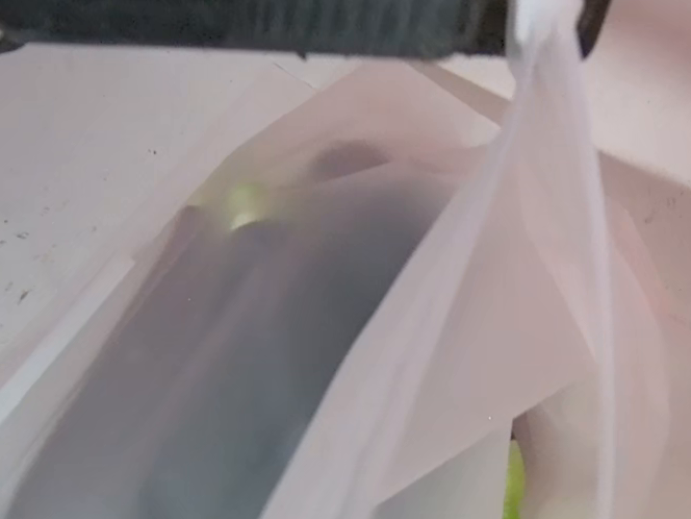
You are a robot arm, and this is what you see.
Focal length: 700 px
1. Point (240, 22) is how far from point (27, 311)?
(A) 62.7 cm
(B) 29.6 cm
B
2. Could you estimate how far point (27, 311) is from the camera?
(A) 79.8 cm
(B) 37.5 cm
B
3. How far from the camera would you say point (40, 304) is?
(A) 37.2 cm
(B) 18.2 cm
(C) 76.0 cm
A
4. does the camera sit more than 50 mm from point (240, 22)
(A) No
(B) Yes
B
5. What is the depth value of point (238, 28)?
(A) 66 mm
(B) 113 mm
B
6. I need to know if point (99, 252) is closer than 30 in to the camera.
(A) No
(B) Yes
B
